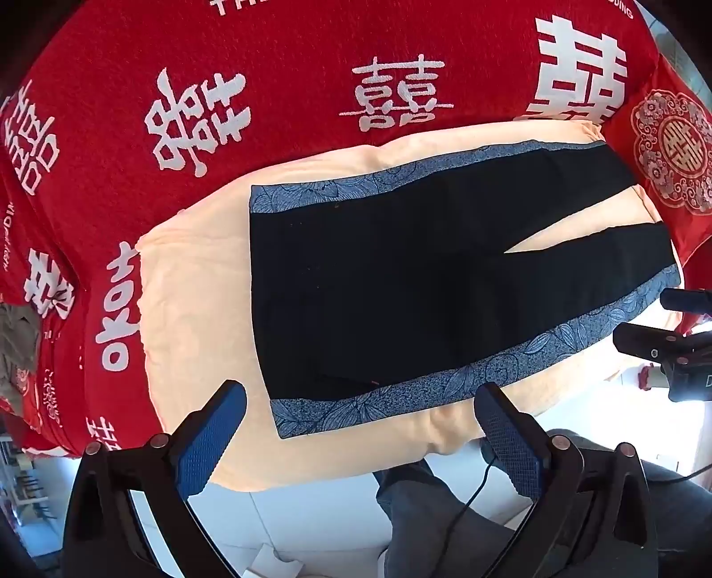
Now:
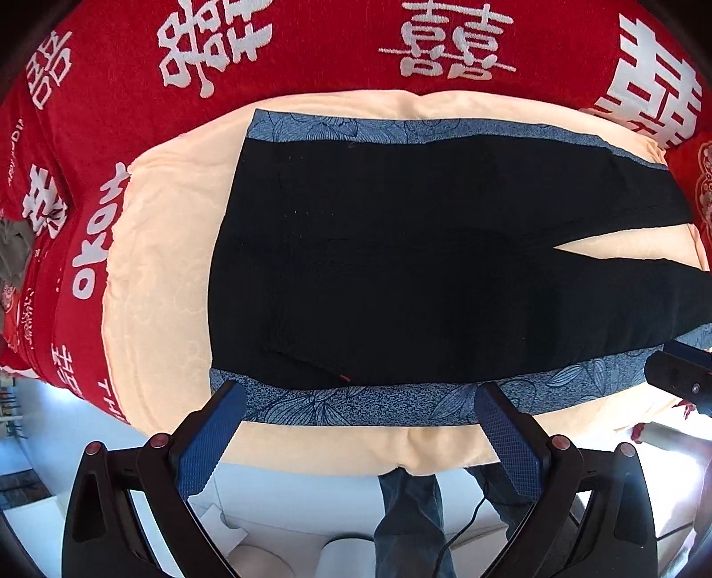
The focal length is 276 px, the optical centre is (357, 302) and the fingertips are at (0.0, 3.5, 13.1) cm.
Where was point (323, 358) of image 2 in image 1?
[356, 371]
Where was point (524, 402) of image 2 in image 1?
[511, 370]
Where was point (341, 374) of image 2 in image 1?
[372, 380]
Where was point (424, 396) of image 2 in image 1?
[434, 382]
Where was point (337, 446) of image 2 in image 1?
[377, 438]
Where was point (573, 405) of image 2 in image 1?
[553, 364]
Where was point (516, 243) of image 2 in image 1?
[477, 255]
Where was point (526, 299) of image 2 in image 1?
[492, 296]
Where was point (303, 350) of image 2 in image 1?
[340, 369]
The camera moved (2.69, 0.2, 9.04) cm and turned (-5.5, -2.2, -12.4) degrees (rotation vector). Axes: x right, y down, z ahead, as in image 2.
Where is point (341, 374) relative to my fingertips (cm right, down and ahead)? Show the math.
In image 1: (372, 380)
Lens distortion: small
Without the rotation = (372, 380) rotated by (5.5, 2.2, 12.4) degrees = (368, 355)
Disparity in x = 368 − 341 = 27 px
Pixels from centre = 368 − 357 = 11 px
Depth = (focal length × move right − pixels from centre × move ahead) ÷ disparity = (276 × 2.69 − 11 × 9.04) ÷ 27 = (742.44 − 99.44) ÷ 27 = 643 ÷ 27 = 23.8 cm
Right of the camera = (x − centre x) × depth ÷ focal length = (341 − 357) × 23.8 ÷ 276 = -1.4 cm
Down from the camera = (y − centre y) × depth ÷ focal length = (374 − 302) × 23.8 ÷ 276 = 6.2 cm
Offset = (right, down, depth) − fingertips = (-1.4, 6.2, 23.8) − (0.0, 3.5, 13.1) = (-1.4, 2.7, 10.7) cm
Would the fingertips close on that exact spot? no
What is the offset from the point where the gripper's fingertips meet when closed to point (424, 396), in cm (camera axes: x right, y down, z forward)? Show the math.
In image 1: (434, 382)
Lens distortion: too large to triangulate
Depth by eye ≈ 23.9 cm
Right of the camera ≈ 6.1 cm
Down from the camera ≈ 8.6 cm
Offset = (right, down, depth) − fingertips = (6.1, 8.6, 23.9) − (0.0, 3.5, 13.1) = (6.1, 5.1, 10.8) cm
Would the fingertips close on that exact spot? no
